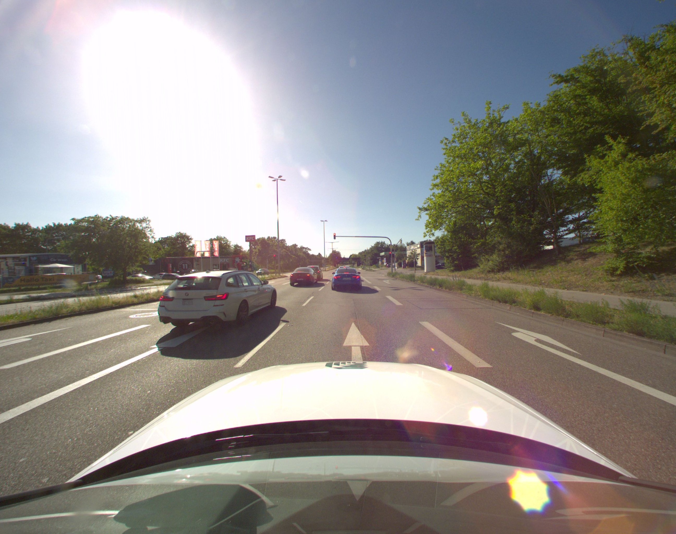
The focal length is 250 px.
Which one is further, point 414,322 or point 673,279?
point 673,279

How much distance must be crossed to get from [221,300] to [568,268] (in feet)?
54.7

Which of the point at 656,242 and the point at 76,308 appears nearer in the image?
the point at 76,308

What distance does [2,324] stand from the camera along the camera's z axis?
22.4 ft

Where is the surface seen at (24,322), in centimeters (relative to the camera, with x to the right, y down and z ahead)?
(-897, 159, 714)

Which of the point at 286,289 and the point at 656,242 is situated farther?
the point at 286,289

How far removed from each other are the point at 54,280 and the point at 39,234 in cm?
6465

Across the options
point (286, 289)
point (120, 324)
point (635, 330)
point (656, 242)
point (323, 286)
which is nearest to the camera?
point (635, 330)

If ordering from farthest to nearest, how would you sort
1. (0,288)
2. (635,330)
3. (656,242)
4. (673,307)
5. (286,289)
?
(0,288)
(286,289)
(656,242)
(673,307)
(635,330)

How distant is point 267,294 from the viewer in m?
8.72

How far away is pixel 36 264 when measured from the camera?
1311 inches

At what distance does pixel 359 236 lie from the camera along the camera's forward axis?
35446 millimetres

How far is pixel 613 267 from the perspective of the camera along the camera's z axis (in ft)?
36.4

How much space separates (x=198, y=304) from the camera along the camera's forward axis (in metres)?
5.66

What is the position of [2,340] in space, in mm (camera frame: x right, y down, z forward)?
(-7725, 1680, 5749)

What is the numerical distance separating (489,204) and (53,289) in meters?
44.6

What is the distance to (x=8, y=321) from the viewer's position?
22.8ft

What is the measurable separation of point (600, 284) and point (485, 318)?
23.8 ft

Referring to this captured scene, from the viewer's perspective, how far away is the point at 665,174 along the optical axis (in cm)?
965

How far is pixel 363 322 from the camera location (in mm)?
6750

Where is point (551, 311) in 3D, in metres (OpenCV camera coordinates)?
(5.72, 1.25, 6.92)

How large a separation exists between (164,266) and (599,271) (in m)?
89.4

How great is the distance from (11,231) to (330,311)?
337ft
